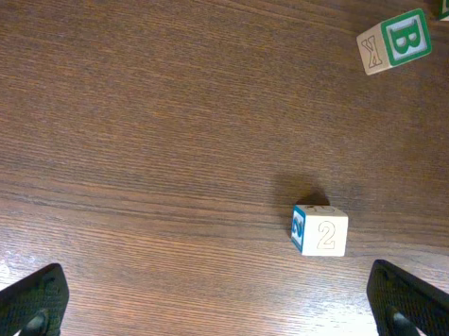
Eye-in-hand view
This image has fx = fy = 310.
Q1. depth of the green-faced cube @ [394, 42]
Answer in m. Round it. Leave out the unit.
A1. 0.20

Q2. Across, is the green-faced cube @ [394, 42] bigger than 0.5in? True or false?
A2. True.

